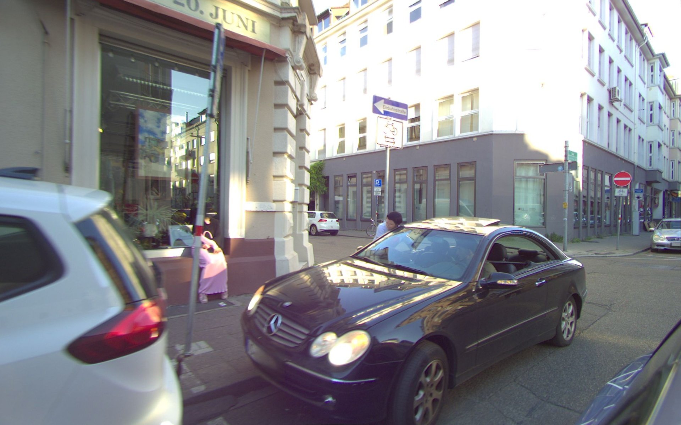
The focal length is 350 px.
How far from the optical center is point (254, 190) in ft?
19.6

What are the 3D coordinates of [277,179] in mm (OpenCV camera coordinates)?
(-1034, -493, 6230)

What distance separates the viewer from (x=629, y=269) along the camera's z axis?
872 cm

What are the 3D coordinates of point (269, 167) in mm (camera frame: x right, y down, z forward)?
(-1169, -695, 6157)

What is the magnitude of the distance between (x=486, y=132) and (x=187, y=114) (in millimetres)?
15296

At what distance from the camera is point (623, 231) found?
23.6 m

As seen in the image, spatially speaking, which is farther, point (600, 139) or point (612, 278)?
point (600, 139)

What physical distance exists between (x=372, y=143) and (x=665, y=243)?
15.1 meters

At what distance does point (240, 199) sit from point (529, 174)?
1568 centimetres

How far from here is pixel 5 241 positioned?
1318 mm

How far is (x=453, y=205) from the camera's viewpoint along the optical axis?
737 inches

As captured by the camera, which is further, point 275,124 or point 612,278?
point 612,278

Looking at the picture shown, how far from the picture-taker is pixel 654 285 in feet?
22.5

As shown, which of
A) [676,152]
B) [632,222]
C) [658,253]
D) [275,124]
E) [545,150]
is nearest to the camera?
[275,124]

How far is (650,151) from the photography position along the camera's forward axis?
2995 centimetres

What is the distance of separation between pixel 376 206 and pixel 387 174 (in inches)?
87.8

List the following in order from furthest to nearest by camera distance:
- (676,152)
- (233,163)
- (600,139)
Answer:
(676,152) > (600,139) > (233,163)

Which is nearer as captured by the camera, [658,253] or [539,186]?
[658,253]

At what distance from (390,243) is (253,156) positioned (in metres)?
2.83

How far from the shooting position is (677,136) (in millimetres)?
39857

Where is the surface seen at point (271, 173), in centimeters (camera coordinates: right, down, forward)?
(-114, -59, 619)

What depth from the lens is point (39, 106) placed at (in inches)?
163

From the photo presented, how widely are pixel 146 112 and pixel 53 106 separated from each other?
1.32 metres
